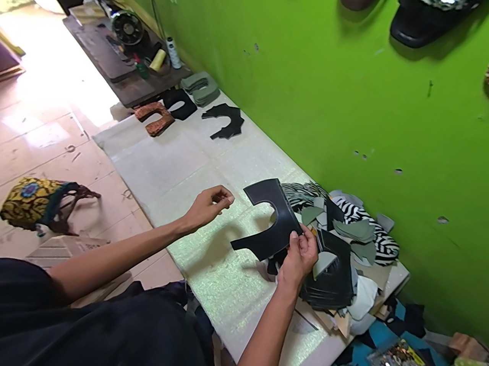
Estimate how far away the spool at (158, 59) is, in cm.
107.9
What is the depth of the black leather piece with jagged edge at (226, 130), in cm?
99.6
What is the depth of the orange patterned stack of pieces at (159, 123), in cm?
96.7
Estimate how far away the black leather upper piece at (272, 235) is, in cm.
53.4
